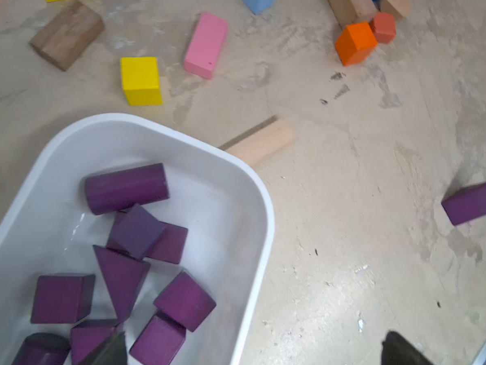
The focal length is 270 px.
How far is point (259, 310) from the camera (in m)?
0.244
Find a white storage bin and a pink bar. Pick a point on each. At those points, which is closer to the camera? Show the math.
White storage bin: at (47, 233), depth ≈ 19.4 cm
Pink bar: at (210, 31), depth ≈ 27.4 cm
Depths: 19.4 < 27.4
Answer: white storage bin
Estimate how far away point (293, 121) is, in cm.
29.0
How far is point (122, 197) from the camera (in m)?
0.213
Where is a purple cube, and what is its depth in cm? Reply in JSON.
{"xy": [64, 291], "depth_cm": 19.1}
